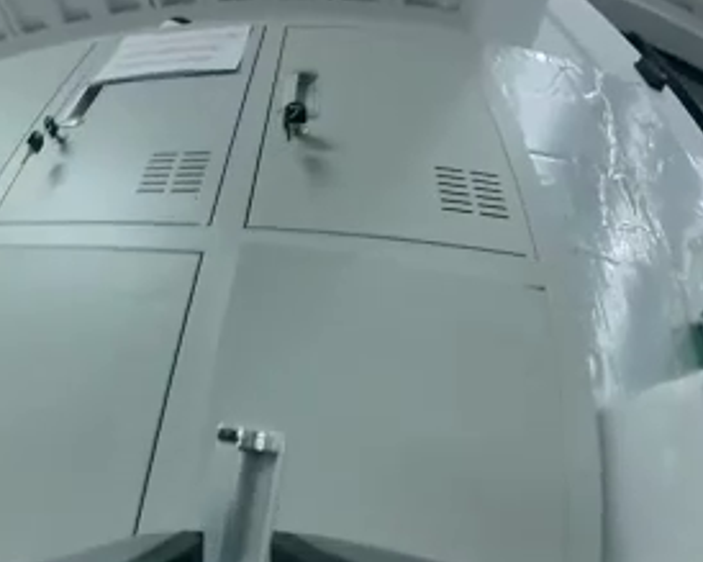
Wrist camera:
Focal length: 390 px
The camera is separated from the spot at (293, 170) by 37.6 cm.
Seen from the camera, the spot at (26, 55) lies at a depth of 51.7 cm.
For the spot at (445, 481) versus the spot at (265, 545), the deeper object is the spot at (445, 481).
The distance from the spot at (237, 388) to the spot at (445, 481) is 15.1 cm.
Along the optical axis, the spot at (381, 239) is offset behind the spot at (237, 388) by 9.1 cm.
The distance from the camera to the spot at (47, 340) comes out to 24.4 cm.
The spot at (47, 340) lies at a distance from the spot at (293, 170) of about 27.6 cm.
